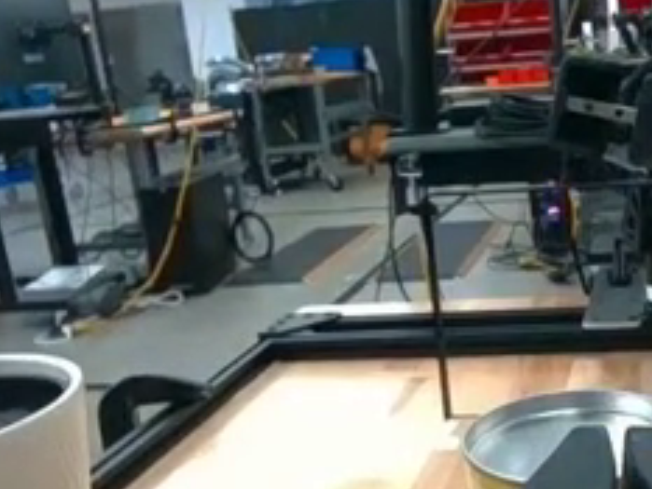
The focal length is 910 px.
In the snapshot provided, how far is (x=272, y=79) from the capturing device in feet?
19.27

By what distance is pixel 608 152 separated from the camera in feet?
1.93

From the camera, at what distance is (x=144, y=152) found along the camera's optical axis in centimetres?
527.2

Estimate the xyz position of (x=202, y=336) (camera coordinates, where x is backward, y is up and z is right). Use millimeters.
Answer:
(-4239, -417, -523)

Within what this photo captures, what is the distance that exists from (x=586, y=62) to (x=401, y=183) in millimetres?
702

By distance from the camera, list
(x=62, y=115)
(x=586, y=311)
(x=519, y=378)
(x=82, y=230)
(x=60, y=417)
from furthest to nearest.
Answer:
(x=82, y=230), (x=62, y=115), (x=586, y=311), (x=519, y=378), (x=60, y=417)

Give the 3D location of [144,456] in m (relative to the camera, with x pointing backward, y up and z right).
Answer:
(-0.651, -0.146, -0.120)

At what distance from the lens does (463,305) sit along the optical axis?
35.05 inches

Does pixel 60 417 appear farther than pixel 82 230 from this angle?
No

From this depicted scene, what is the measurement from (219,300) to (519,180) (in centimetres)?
378.1

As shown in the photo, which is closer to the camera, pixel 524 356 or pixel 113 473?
pixel 113 473

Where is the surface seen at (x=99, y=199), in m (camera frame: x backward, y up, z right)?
(-5.622, 0.243, -1.246)

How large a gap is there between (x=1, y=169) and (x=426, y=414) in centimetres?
513.3

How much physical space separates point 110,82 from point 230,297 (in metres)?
1.40

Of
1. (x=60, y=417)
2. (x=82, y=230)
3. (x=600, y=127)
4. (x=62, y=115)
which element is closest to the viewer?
(x=60, y=417)

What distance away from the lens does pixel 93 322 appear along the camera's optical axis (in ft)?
15.56

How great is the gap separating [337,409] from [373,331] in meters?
0.15

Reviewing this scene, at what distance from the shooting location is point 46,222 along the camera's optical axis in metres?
5.16

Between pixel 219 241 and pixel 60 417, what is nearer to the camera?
pixel 60 417

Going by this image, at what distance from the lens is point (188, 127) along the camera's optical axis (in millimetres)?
5233

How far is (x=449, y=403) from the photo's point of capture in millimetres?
662

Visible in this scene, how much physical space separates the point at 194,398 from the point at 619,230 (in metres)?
0.37

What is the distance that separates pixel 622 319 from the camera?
2.416ft
